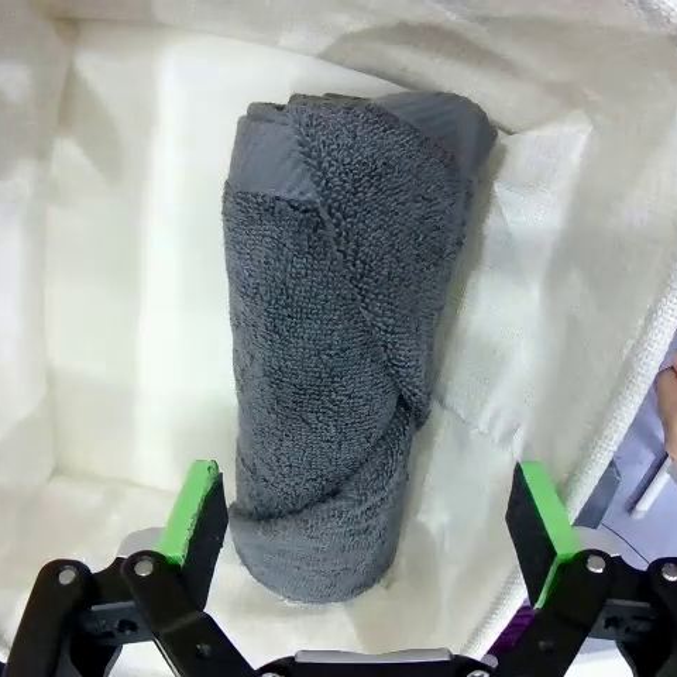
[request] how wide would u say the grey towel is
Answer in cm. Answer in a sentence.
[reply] I'd estimate 6.7 centimeters.
